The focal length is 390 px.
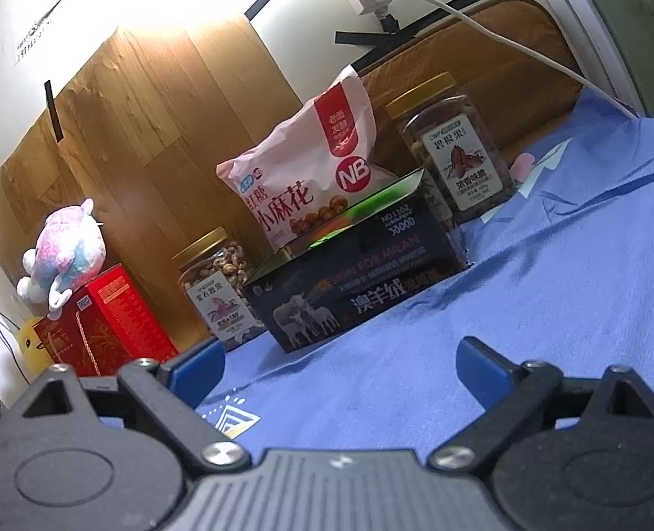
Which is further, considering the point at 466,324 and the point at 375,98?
the point at 375,98

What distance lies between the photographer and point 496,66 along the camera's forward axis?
0.44 meters

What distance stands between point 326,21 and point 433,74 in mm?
169

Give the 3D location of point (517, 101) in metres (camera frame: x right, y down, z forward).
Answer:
(0.261, -0.223, 0.457)

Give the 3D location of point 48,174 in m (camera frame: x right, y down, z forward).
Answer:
(-0.533, -0.163, 0.589)

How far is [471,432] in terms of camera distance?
0.06 meters

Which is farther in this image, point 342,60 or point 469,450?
point 342,60

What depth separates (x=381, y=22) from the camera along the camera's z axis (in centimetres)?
45.6

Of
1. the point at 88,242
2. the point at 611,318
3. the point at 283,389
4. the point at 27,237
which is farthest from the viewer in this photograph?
the point at 27,237

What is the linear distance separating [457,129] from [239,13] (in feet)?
1.19

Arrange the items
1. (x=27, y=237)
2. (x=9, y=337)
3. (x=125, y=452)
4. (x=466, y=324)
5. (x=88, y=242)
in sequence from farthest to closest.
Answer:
(x=9, y=337) > (x=27, y=237) > (x=88, y=242) > (x=466, y=324) > (x=125, y=452)

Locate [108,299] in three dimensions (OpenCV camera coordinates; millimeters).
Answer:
(-335, 55, 532)

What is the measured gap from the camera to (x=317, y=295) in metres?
0.36

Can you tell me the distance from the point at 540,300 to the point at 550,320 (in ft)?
0.08

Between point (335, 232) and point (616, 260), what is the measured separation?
231mm

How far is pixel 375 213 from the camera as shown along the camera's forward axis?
316 mm

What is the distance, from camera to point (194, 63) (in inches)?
19.72

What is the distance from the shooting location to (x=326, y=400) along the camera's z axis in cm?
26.1

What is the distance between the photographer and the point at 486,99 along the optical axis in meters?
0.46

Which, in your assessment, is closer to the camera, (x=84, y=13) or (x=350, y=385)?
(x=350, y=385)

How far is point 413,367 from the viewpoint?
237 millimetres

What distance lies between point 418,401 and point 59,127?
72.3cm

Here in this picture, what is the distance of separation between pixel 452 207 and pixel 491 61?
22.4 cm
